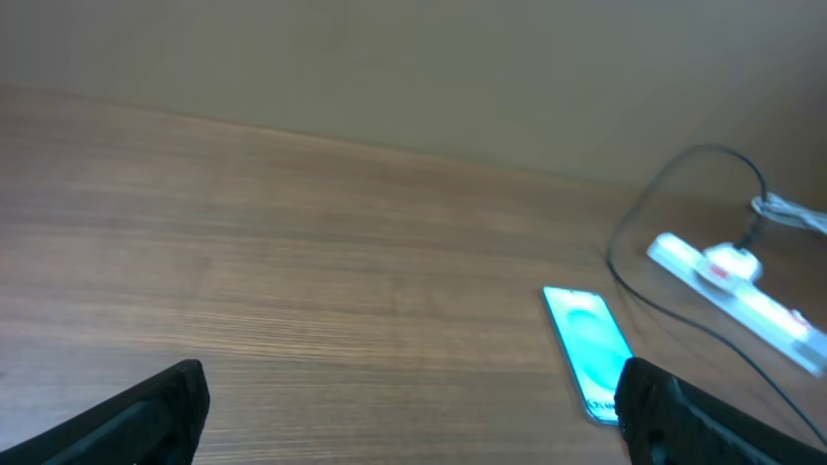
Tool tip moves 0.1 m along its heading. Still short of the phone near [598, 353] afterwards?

yes

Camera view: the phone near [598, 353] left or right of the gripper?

right

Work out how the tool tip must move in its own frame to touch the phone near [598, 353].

right by 0.169 m, down by 0.193 m and forward by 0.223 m

